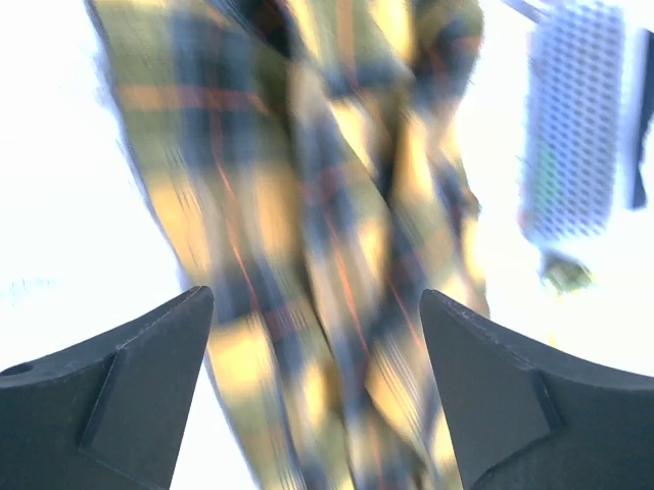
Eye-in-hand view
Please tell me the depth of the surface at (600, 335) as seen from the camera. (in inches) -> I'd say 25.6 in.
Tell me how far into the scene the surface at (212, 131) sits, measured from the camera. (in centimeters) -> Around 22.8 cm.
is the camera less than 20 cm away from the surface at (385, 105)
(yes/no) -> no
